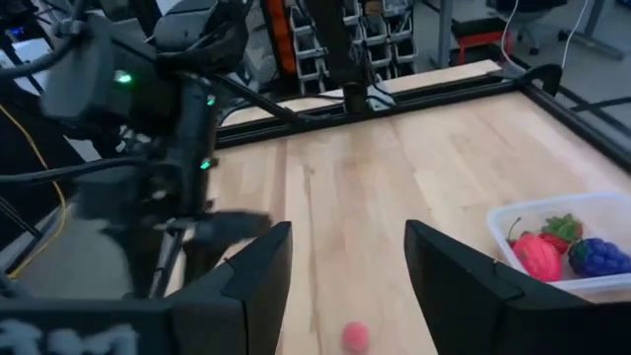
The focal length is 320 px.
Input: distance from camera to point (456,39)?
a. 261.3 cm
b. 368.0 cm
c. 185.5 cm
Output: a
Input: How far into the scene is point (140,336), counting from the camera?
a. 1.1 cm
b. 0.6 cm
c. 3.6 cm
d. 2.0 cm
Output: c
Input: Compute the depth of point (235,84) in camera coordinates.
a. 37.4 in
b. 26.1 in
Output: b
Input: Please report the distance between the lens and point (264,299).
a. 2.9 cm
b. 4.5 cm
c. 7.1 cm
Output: c
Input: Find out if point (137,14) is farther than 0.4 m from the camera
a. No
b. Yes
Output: b
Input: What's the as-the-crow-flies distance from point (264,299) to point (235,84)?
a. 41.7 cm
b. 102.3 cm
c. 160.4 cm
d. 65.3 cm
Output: d
